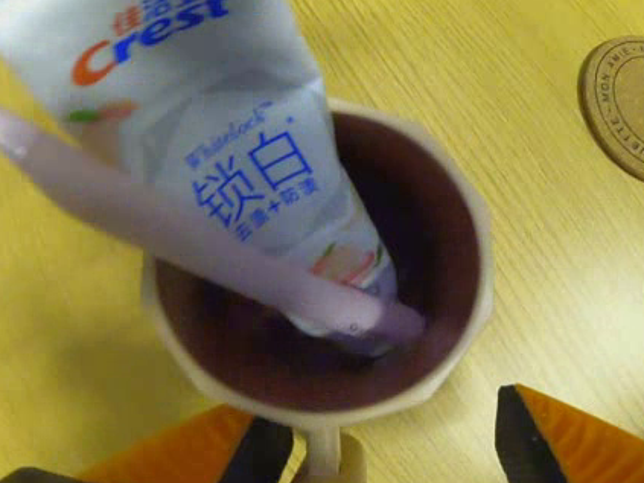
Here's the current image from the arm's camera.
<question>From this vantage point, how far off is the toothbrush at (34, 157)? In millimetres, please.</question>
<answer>approximately 60 millimetres</answer>
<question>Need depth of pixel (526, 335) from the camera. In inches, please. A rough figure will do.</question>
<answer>approximately 7 inches</answer>
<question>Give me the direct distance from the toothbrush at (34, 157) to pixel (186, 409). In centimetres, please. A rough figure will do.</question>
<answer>approximately 16 centimetres</answer>
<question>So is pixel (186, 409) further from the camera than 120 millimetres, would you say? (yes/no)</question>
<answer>yes</answer>
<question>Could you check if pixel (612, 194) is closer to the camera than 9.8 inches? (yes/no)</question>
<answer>yes</answer>
